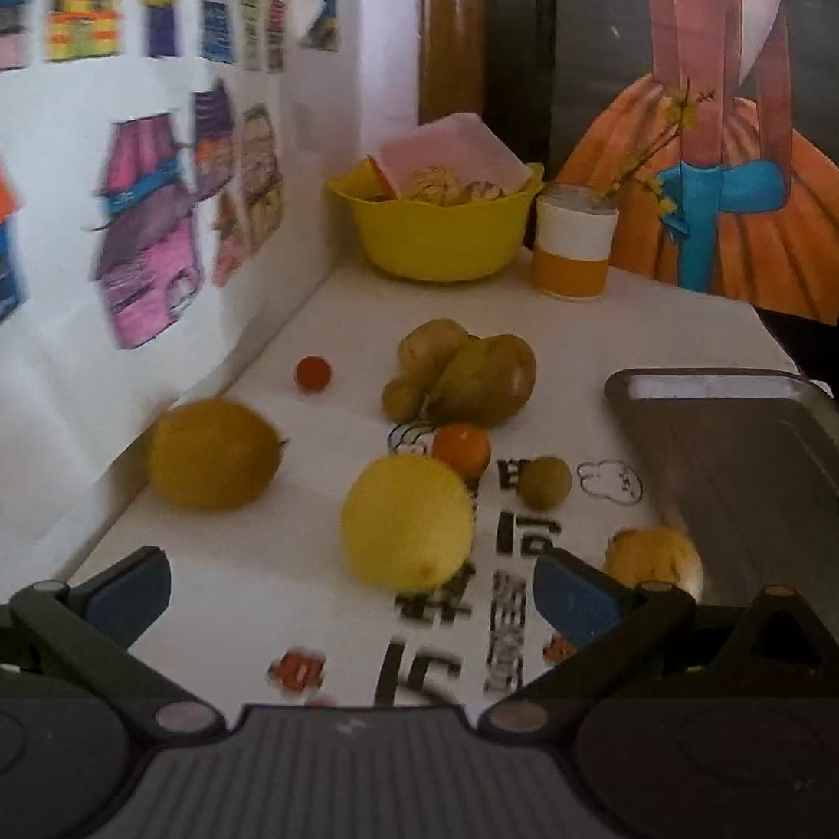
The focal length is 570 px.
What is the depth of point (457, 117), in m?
0.53
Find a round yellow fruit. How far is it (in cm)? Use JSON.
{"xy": [408, 520], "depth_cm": 21.7}
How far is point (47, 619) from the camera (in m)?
0.08
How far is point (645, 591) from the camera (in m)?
0.09
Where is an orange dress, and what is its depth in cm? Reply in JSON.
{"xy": [788, 257], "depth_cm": 71.3}
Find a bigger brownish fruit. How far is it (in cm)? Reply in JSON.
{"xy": [485, 385], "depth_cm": 32.1}
